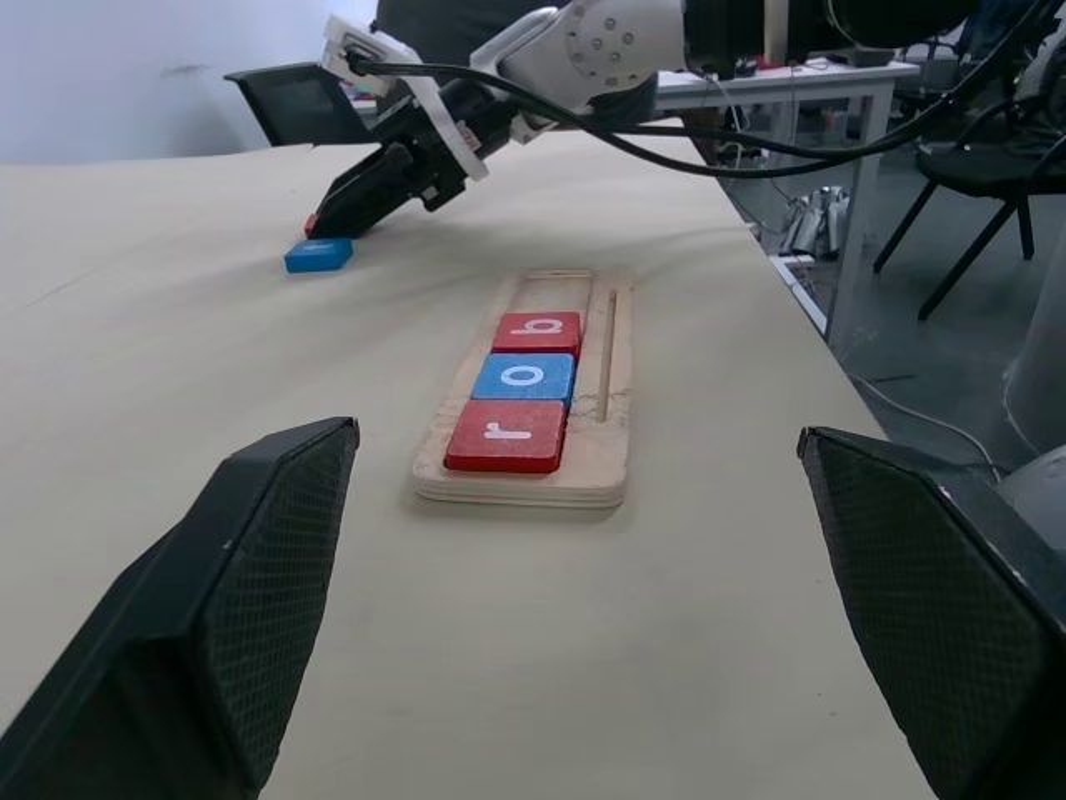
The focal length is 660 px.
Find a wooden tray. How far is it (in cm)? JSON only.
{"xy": [590, 475], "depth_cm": 17.4}
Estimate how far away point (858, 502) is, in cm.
8.5
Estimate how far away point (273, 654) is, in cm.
7.0
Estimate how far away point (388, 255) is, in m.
0.356
